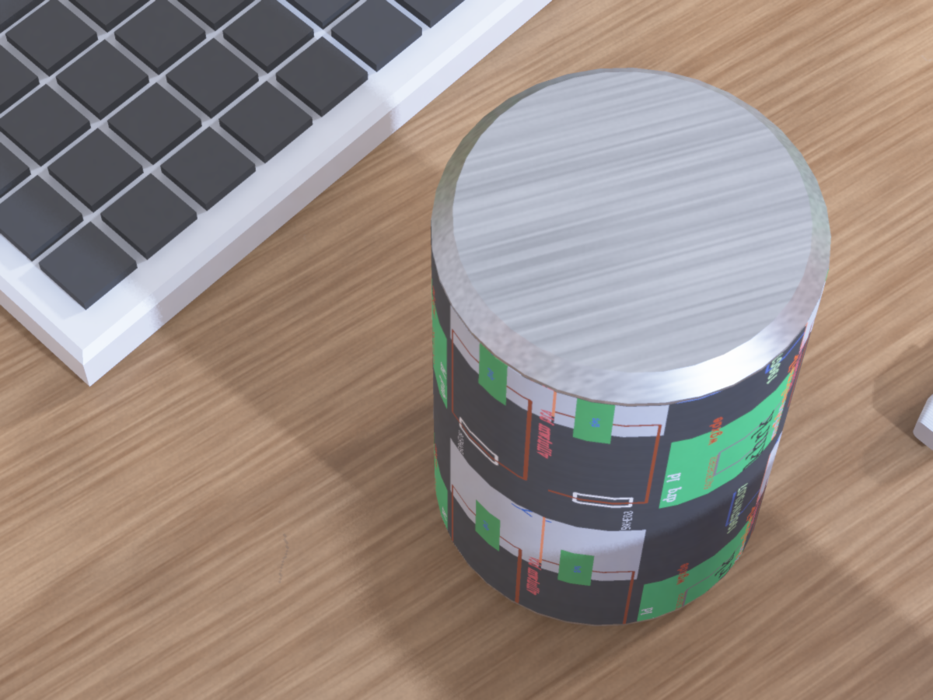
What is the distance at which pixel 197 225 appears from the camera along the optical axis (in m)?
0.51

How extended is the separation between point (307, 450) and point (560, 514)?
0.295 ft

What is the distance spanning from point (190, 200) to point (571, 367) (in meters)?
0.16

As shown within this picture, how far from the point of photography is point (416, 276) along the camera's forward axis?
515mm

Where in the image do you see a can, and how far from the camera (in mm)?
[617, 337], 379 mm

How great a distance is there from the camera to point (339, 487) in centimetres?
48.6

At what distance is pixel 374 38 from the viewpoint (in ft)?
1.74

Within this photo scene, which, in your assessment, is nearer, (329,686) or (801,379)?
(329,686)

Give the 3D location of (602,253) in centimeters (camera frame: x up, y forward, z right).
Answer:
(1.7, 38.8, 2.5)

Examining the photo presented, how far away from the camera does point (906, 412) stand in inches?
19.56

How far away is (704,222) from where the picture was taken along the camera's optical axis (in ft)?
1.28

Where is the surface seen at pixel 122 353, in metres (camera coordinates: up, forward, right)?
(-0.001, 0.499, -0.080)

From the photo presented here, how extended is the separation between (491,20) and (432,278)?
15.4 centimetres

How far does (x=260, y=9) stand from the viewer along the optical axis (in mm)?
533

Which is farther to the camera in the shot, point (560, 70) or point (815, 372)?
point (560, 70)

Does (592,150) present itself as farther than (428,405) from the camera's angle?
No

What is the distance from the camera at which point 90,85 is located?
0.52 meters

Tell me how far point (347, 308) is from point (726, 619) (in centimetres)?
11.7
